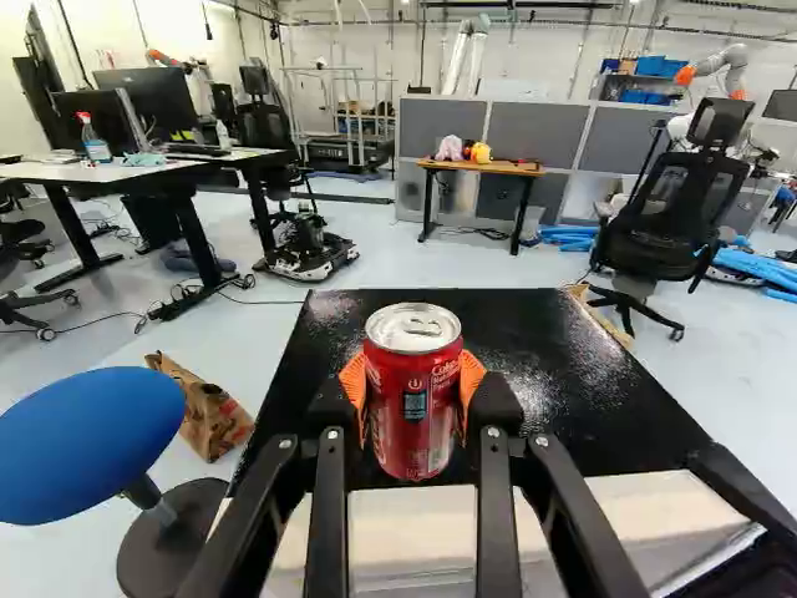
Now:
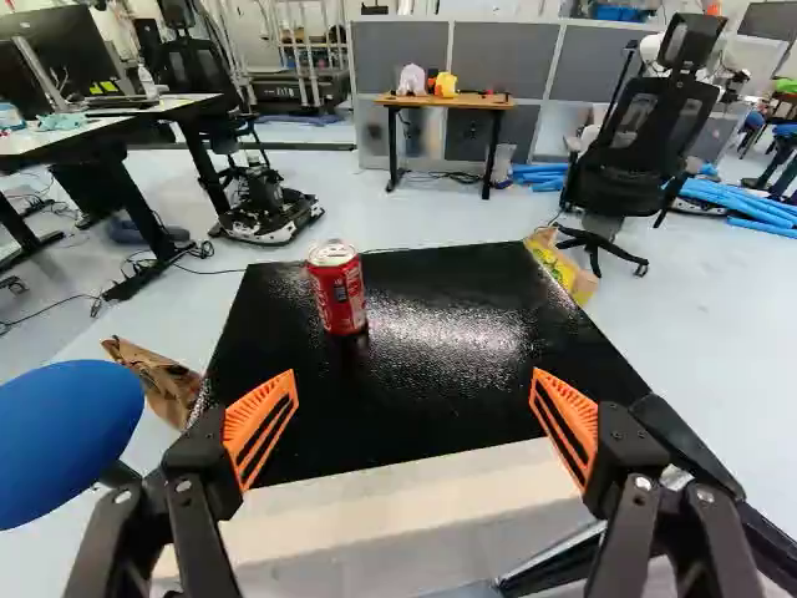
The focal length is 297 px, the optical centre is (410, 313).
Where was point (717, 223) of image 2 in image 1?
[753, 294]
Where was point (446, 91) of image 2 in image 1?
[481, 158]
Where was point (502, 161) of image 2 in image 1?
[531, 221]
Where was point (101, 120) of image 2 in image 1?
[178, 162]
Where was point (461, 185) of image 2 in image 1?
[490, 240]
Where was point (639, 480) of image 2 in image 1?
moved
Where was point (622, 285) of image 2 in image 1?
[657, 348]
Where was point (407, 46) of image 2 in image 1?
[447, 120]
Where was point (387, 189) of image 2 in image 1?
[419, 240]
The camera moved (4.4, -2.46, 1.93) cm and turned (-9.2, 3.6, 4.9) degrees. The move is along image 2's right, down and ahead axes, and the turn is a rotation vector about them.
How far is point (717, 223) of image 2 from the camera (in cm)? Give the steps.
Match in image 1: (753, 294)
Lens distortion: too large to triangulate
Estimated depth ≈ 235.6 cm
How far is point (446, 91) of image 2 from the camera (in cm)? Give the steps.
Match in image 1: (481, 158)
Lens distortion: small
Without the rotation = (481, 158) rotated by (9.2, -3.6, -4.9) degrees = (451, 88)
Parallax in x = 451 - 446 = 5 px, too small to triangulate
Estimated depth ≈ 216.6 cm
